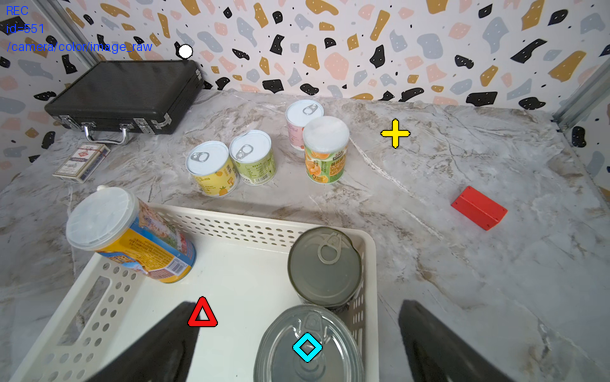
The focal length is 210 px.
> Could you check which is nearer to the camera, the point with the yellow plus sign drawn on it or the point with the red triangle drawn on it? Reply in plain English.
Looks like the point with the red triangle drawn on it.
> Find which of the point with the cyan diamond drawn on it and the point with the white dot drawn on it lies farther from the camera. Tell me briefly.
The point with the white dot drawn on it.
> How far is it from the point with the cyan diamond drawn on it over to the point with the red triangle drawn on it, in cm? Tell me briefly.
I'd say 18.7 cm.
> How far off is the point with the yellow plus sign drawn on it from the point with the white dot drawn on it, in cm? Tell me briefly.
My estimate is 56.0 cm.
